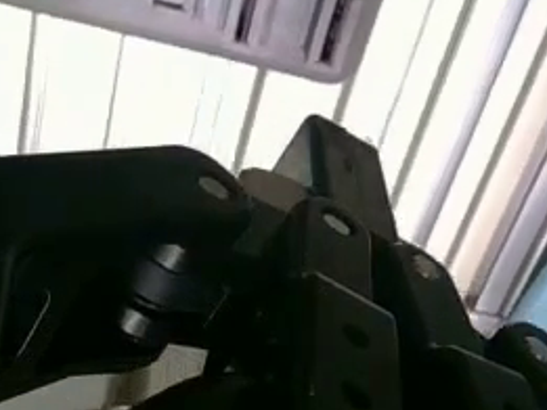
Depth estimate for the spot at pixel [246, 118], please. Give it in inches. ~15.3in.
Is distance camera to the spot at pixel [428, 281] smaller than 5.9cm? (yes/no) No.
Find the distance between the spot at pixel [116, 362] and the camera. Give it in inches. ~4.1in.
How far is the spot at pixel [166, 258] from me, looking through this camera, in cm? ~10.4cm.
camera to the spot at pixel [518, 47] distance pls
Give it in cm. ~36.6cm.
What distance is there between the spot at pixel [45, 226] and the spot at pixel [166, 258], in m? ~0.019m.
